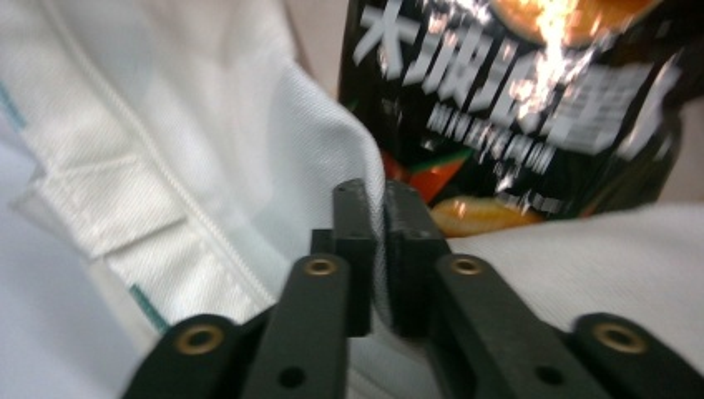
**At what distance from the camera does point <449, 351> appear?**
0.068 meters

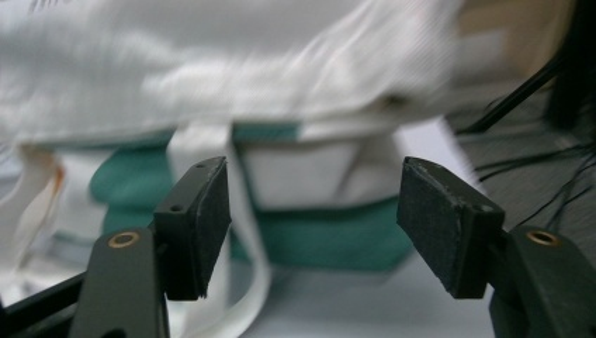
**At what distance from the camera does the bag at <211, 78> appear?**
0.126 meters

